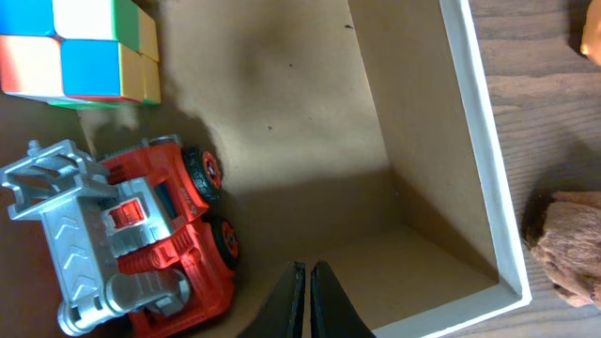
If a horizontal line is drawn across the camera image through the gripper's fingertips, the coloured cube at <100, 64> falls above it.
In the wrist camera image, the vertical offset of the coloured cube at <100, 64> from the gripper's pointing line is 5.5 cm up.
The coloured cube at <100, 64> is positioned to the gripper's left.
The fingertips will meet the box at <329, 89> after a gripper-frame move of 1.8 cm to the right, 3.2 cm up and 13.0 cm forward.
